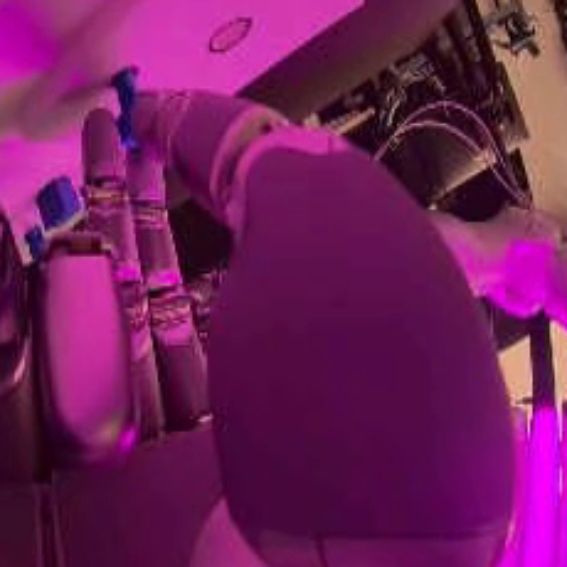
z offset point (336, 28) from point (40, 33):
16.2cm
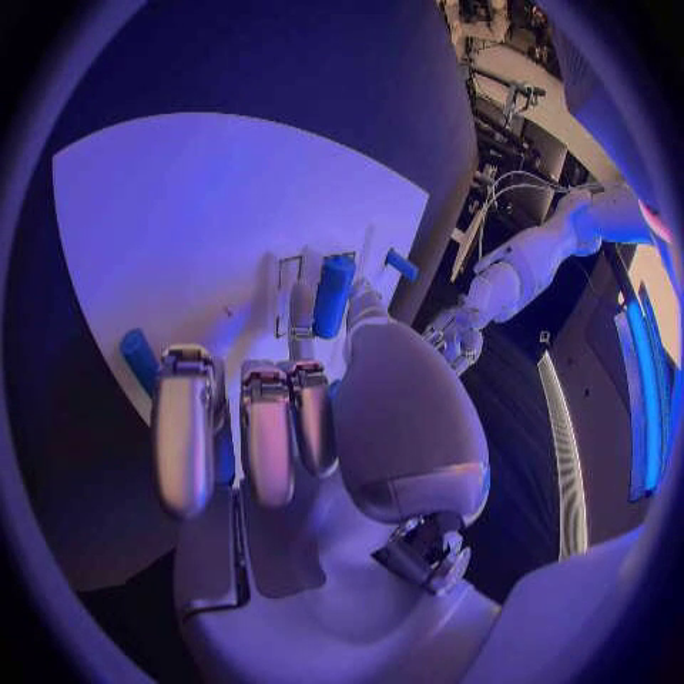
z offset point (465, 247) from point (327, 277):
108.7cm
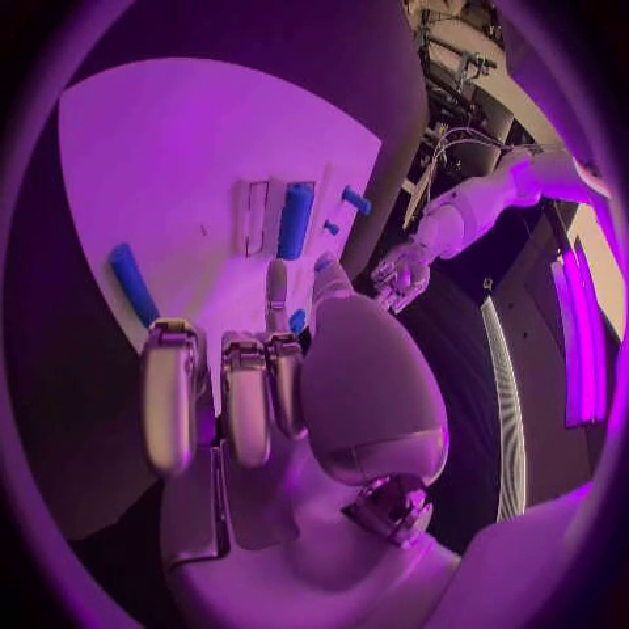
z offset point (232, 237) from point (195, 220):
3.6cm
